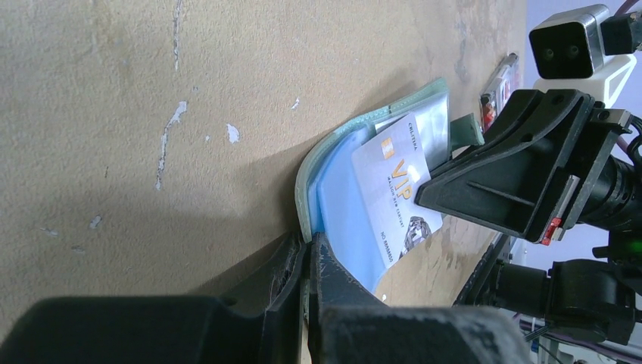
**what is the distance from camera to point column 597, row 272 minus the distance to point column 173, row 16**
The gap is 267 mm.

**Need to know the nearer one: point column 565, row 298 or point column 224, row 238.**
I'd say point column 224, row 238.

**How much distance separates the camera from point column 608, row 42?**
I'd estimate 212 mm.

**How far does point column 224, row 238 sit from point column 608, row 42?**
Around 267 mm.

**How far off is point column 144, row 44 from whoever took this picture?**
Depth: 97 mm.

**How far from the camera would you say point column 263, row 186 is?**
137 mm, roughly.

